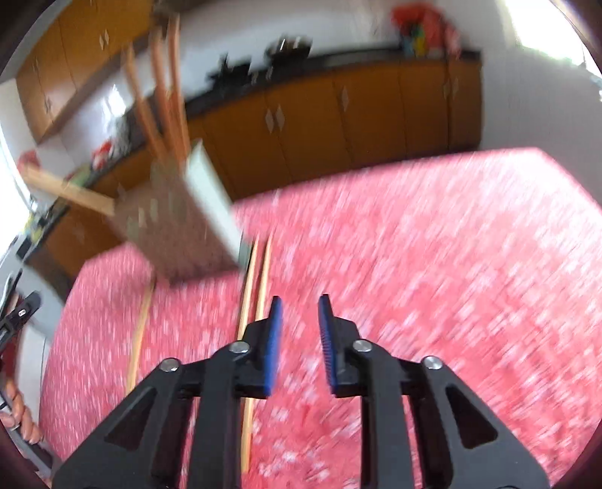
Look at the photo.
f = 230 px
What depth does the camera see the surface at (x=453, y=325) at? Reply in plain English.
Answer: The z-distance from the camera to the surface at (x=453, y=325) is 162 mm.
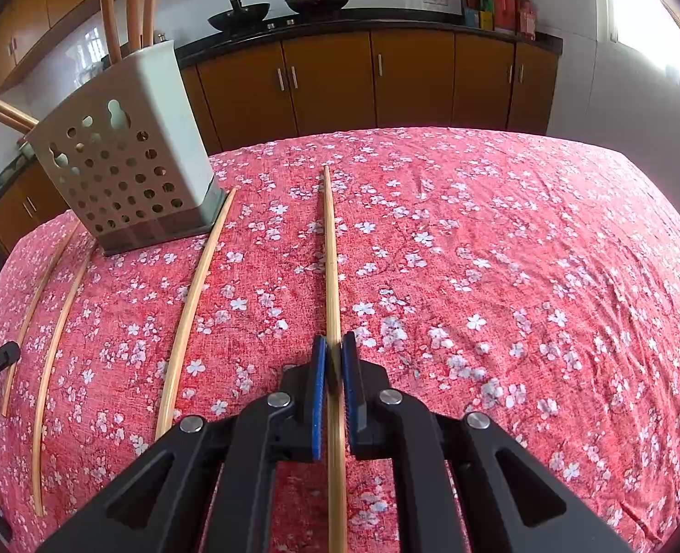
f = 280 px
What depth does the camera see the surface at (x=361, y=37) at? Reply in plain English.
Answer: The z-distance from the camera to the surface at (x=361, y=37) is 881 mm.
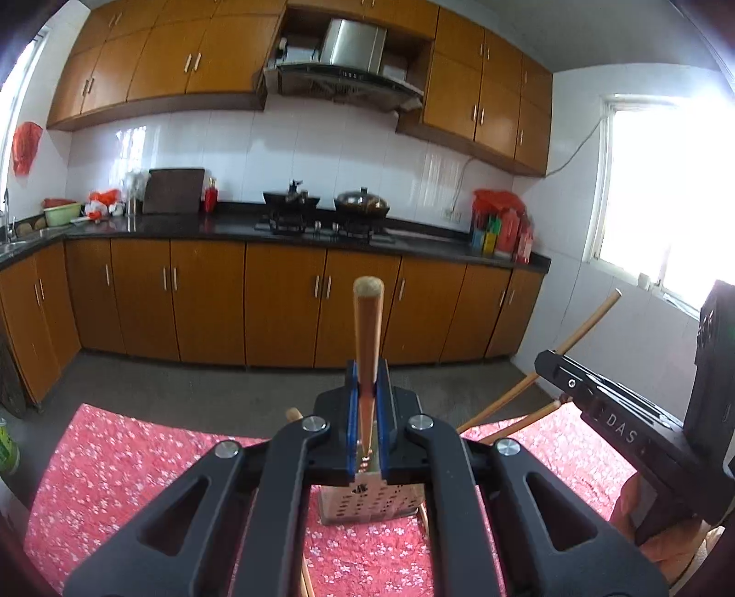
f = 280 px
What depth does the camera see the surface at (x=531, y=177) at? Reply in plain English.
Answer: The z-distance from the camera to the surface at (x=531, y=177) is 1846 mm.
